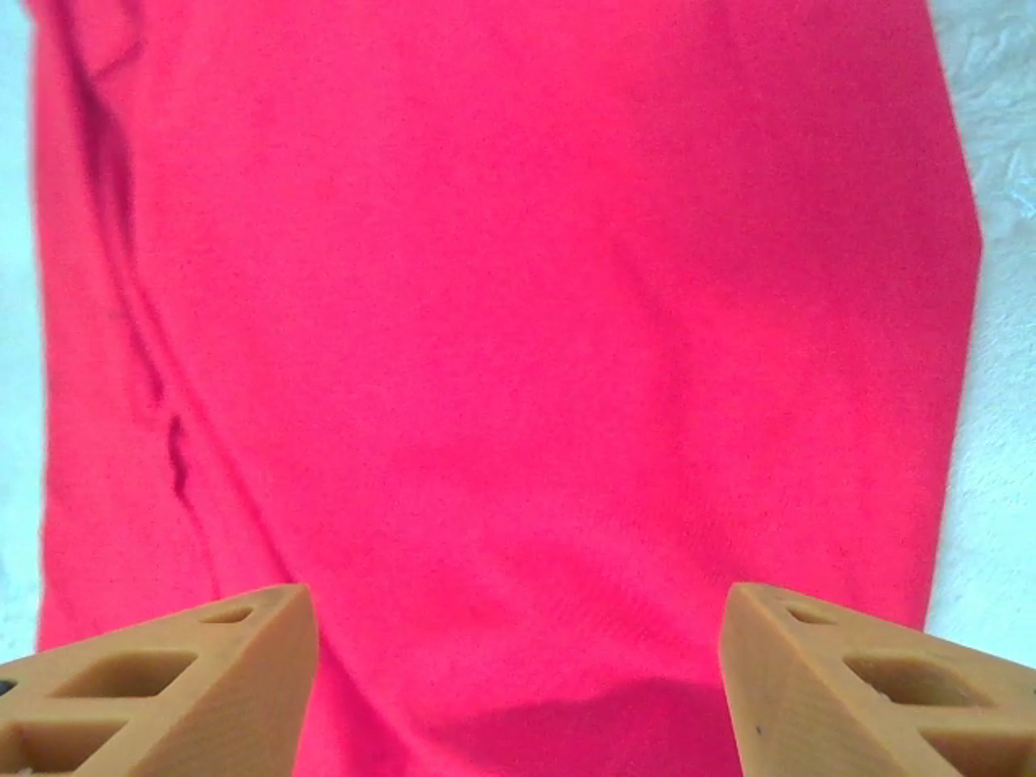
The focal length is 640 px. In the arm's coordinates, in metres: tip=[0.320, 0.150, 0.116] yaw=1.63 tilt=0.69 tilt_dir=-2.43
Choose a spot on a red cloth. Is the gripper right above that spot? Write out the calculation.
Red cloth: pixel (515, 324)
Where the gripper would land: (680, 521)
Gap right in the image ≈ -0.053 m
Gap up in the image ≈ 0.061 m
Image right, in the arm's axes = (cos(yaw), sin(yaw)) = (cos(1.63), sin(1.63)) = (-0.059, 0.998)
Image up, in the arm's axes = (-sin(yaw), cos(yaw)) = (-0.998, -0.059)
Move = gap right × image right + gap up × image up = -0.053 × (-0.059, 0.998) + 0.061 × (-0.998, -0.059) = (-0.058, -0.056) m
Goal = tip + move = (0.320, 0.150) + (-0.058, -0.056) = (0.262, 0.094) m
Length of the move = √((-0.058)² + (-0.056)²) = 0.081 m
Lined up (within 0.02 m)? 0.081 ≥ 0.02, so no
